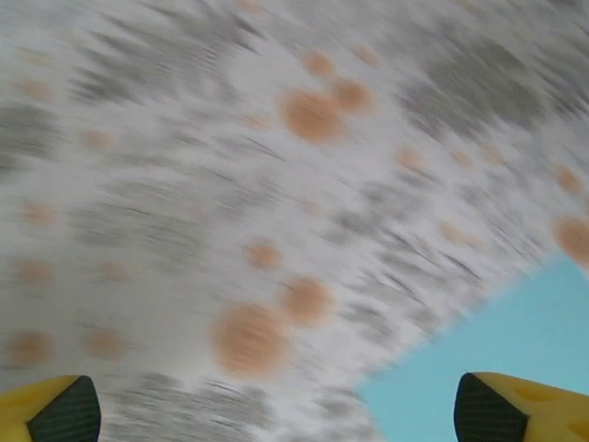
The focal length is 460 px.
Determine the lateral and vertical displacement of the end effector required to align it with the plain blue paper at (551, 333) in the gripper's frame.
Right: 18.5 centimeters, then down: 12.1 centimeters.
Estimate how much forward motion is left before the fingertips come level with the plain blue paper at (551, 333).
17.0 centimeters.
